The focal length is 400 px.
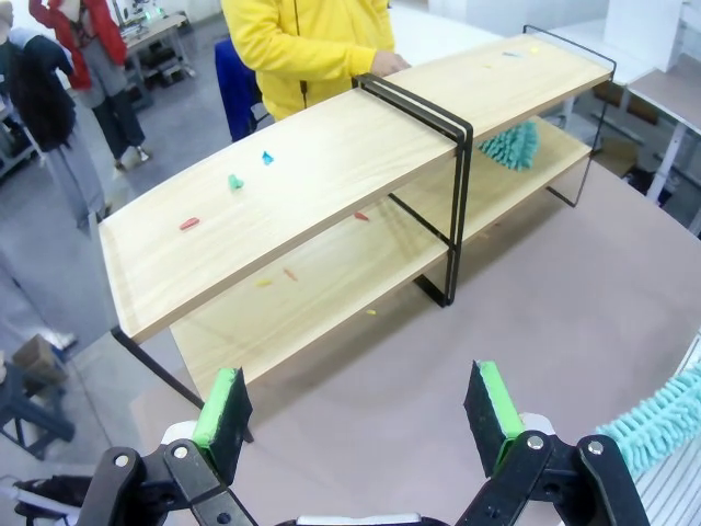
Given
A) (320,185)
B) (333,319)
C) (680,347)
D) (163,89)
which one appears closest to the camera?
(320,185)

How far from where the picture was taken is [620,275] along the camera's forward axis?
2.206ft

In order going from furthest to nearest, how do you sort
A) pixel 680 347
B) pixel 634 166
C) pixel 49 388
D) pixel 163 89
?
pixel 163 89, pixel 634 166, pixel 49 388, pixel 680 347

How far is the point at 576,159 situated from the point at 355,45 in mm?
470

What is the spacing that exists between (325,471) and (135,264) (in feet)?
1.306

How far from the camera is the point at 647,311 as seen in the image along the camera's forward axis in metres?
0.615

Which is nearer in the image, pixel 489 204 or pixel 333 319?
pixel 333 319

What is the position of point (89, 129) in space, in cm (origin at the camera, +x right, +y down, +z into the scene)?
(-254.4, -135.3, 311.8)

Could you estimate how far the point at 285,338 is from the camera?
510 mm

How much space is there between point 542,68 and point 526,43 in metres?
0.114

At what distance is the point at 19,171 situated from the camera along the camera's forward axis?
306.2cm

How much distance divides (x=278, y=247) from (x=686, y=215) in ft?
7.565

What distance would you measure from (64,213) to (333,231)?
2.757 meters

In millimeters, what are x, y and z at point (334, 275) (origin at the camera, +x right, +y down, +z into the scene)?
(-22, 10, 560)

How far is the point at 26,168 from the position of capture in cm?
304.7

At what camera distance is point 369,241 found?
23.30 inches

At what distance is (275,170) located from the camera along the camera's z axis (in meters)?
0.433

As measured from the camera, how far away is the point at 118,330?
0.320m

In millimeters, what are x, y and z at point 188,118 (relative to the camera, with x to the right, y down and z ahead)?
(-1274, -1182, 2808)

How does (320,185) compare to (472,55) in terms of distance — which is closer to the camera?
(320,185)

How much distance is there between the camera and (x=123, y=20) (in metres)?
2.813

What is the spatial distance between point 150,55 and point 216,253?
406.9cm

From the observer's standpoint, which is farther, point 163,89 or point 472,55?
point 163,89
